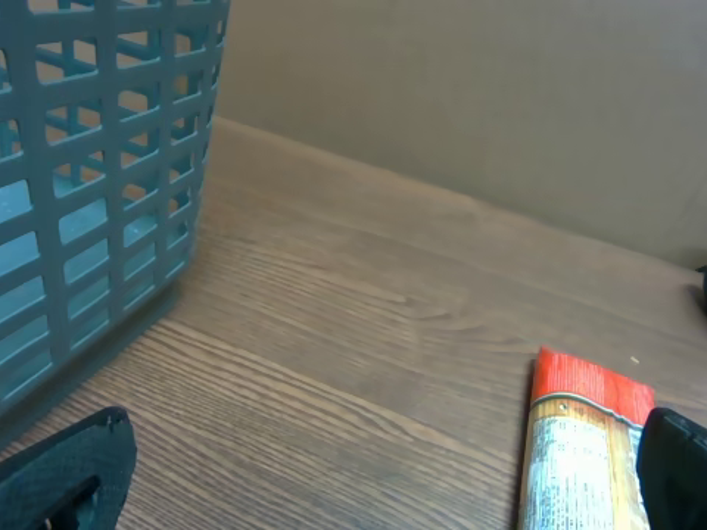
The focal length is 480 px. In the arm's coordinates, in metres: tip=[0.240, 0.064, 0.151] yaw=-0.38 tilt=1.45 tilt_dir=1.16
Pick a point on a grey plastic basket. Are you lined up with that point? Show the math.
Grey plastic basket: pixel (61, 89)
Spot straight below the gripper: below the image
Offset right in the image ≈ -0.120 m
Offset up in the image ≈ 0.116 m
Image right, in the arm's axes = (cos(yaw), sin(yaw)) = (cos(-0.38), sin(-0.38)) = (0.929, -0.371)
Image up, in the arm's axes = (-sin(yaw), cos(yaw)) = (0.371, 0.929)
Move = offset right × image right + offset up × image up = -0.120 × (0.929, -0.371) + 0.116 × (0.371, 0.929) = (-0.068, 0.152) m
Target = tip + move = (0.240, 0.064) + (-0.068, 0.152) = (0.172, 0.216) m
Distance to move = √((-0.068)² + 0.152²) = 0.167 m
Lined up (within 0.02 m)? 0.167 ≥ 0.02, so no
